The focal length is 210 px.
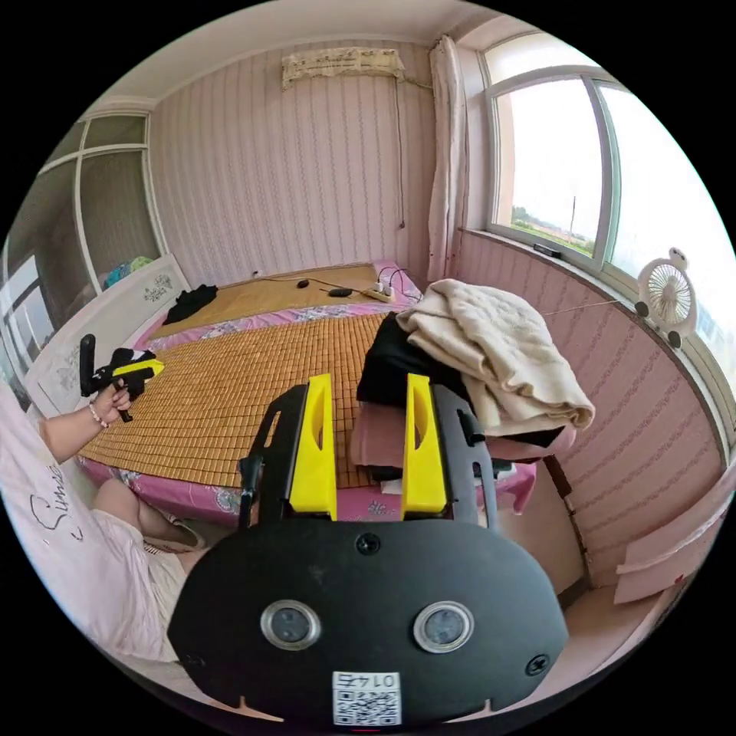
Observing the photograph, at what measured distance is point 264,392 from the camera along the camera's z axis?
0.721 m

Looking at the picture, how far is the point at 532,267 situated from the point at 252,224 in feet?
7.309

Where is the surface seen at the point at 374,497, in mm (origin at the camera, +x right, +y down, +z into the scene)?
(13, 282, 457)

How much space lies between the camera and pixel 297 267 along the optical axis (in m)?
1.897

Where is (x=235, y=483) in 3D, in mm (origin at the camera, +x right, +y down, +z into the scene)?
(-354, 286, 470)

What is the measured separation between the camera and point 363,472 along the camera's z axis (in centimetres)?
49.8

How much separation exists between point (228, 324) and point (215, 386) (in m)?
0.587

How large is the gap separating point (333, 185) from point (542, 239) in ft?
5.536

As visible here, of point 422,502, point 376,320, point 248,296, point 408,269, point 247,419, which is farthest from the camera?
point 408,269

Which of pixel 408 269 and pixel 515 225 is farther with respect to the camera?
pixel 408 269

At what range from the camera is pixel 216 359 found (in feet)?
2.903

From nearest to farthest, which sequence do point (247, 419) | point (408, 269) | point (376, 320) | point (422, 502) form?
point (422, 502) → point (247, 419) → point (376, 320) → point (408, 269)

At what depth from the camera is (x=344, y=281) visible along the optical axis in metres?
1.514

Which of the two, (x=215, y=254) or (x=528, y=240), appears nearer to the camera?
(x=528, y=240)

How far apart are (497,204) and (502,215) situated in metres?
0.101

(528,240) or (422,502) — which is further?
(528,240)

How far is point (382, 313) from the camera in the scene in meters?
1.111

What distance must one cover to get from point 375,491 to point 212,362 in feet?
3.050

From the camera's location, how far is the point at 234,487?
461 mm

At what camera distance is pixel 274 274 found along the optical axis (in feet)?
6.032

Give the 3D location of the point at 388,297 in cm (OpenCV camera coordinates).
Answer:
(11.3, -45.2, 119.5)

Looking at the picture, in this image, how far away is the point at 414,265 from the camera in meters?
2.012

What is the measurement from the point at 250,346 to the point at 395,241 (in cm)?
167.9
